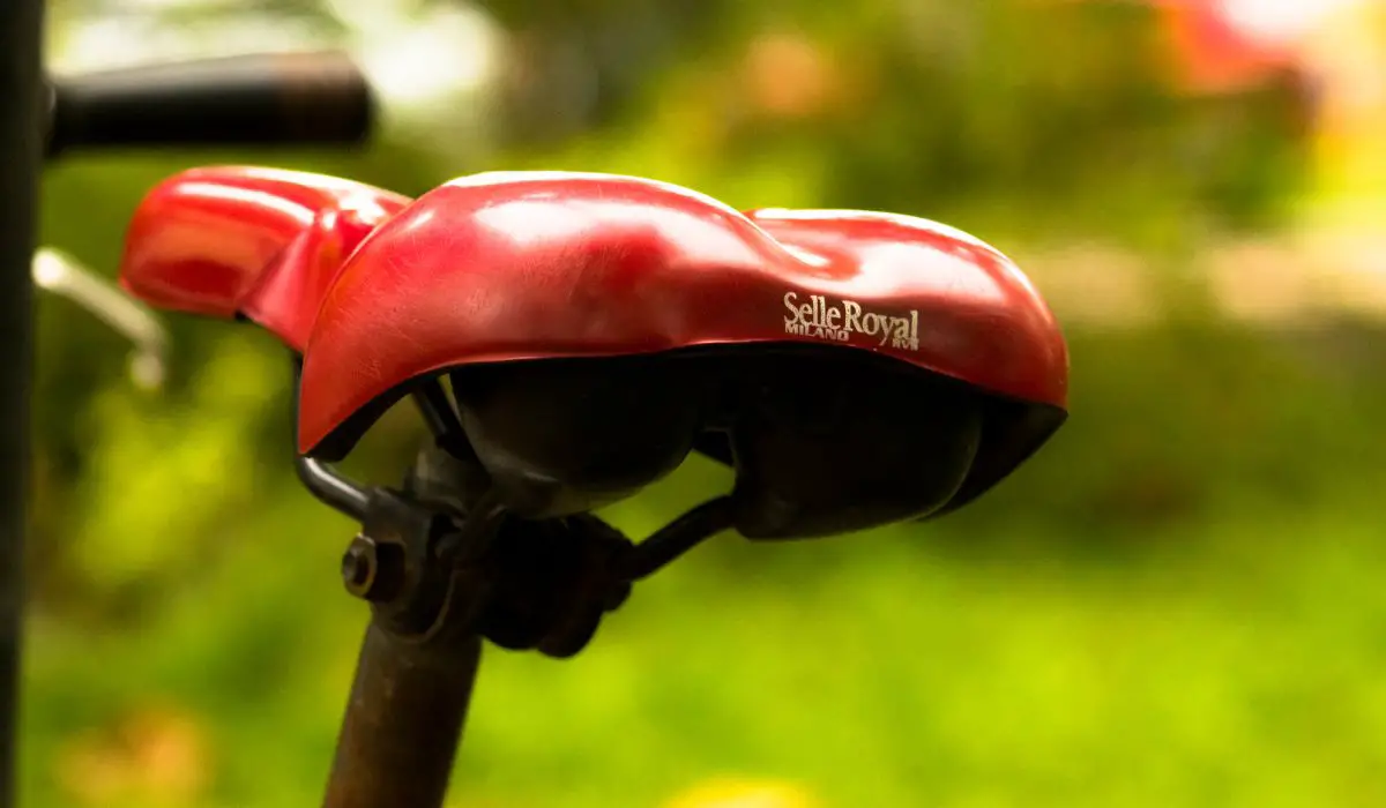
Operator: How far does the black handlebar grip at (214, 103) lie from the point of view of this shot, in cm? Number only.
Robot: 87.5
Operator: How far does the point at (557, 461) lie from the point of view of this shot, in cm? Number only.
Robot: 64.1
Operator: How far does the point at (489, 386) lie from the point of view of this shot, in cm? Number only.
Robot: 63.9
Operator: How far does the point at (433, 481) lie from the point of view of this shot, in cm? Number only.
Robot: 72.0
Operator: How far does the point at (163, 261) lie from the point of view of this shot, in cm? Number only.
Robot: 76.4
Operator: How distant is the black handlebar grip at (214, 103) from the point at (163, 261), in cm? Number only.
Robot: 12.8
